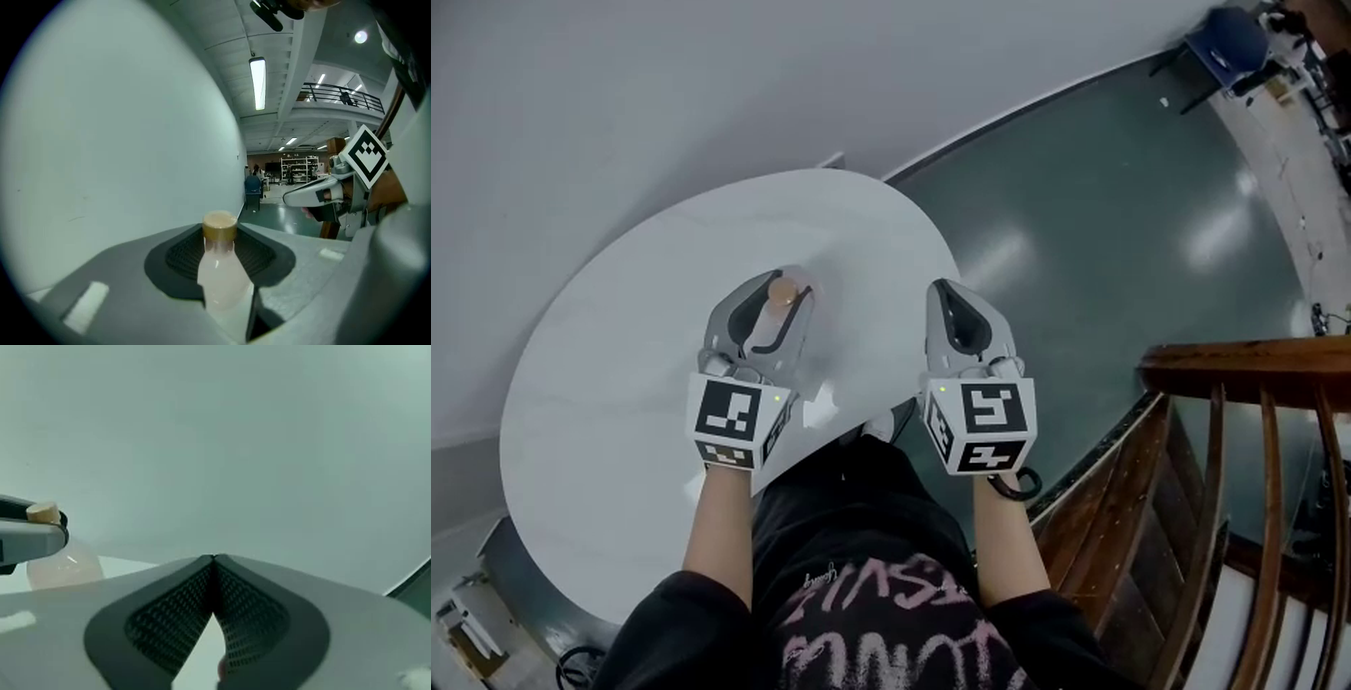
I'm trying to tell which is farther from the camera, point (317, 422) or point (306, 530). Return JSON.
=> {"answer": "point (306, 530)"}
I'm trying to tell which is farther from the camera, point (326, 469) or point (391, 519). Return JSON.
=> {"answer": "point (391, 519)"}
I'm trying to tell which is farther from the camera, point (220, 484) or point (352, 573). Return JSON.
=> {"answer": "point (352, 573)"}
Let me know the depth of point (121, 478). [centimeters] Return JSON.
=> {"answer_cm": 48.4}
